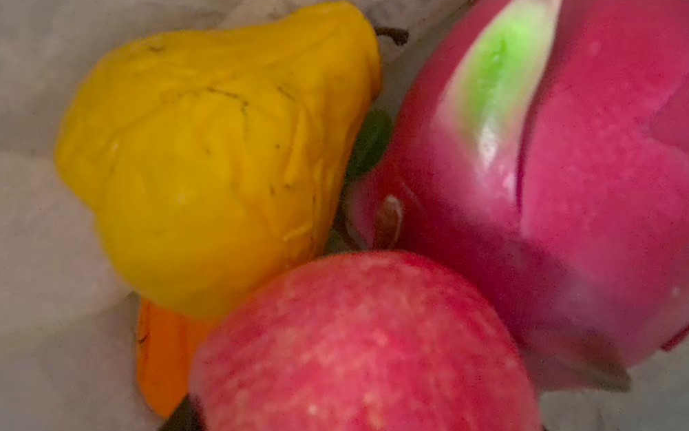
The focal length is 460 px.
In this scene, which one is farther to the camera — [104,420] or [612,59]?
[104,420]

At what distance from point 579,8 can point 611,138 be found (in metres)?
0.023

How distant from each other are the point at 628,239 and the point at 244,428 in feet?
0.230

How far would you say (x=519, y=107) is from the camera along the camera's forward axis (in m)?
0.079

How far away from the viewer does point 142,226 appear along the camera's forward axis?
8.2 cm

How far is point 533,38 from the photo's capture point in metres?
0.076

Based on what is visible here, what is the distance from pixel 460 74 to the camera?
0.081 m

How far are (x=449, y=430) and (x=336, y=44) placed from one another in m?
0.066

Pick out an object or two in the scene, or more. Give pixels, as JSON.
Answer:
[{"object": "speckled red apple", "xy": [365, 374]}]

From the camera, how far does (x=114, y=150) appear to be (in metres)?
0.079

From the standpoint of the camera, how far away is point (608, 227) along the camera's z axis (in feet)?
0.273

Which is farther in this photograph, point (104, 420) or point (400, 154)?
point (104, 420)

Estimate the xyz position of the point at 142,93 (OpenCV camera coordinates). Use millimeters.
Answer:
(-35, -20, 79)

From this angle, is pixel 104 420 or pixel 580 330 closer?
pixel 580 330

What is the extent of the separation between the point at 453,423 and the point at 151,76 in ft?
0.232

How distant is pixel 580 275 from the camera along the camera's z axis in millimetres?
86

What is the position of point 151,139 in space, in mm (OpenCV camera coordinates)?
(-33, -12, 78)

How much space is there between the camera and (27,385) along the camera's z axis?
0.164 meters
